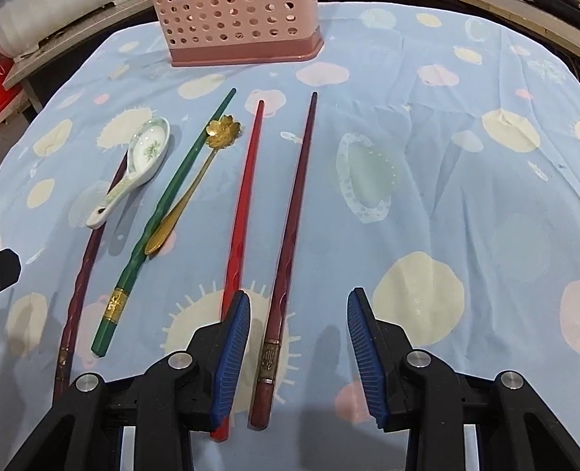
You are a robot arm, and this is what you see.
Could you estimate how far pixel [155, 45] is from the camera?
About 38.9 cm.
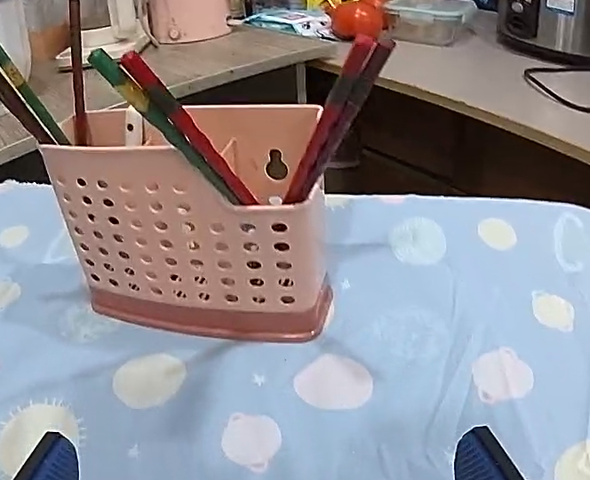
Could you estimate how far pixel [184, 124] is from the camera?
About 26.9 cm.
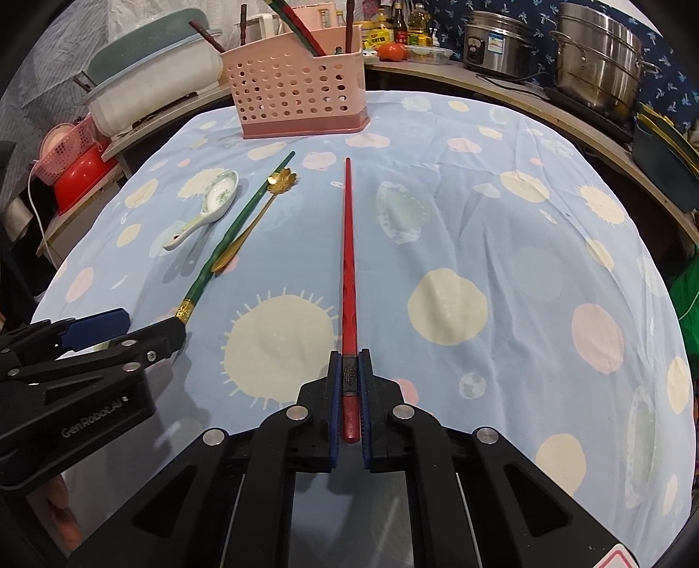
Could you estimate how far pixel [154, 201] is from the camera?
About 25.0 cm.
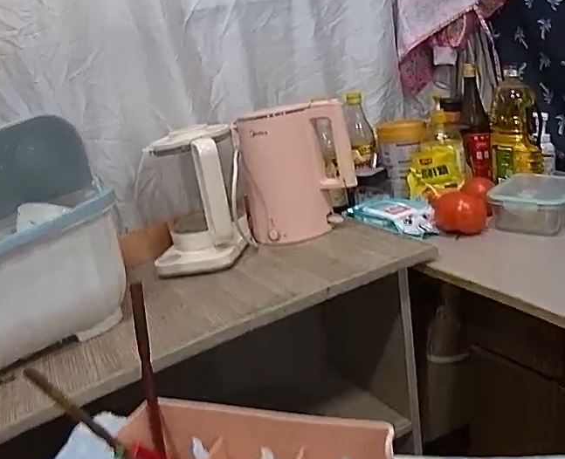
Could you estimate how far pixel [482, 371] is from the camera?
About 93.5 cm.
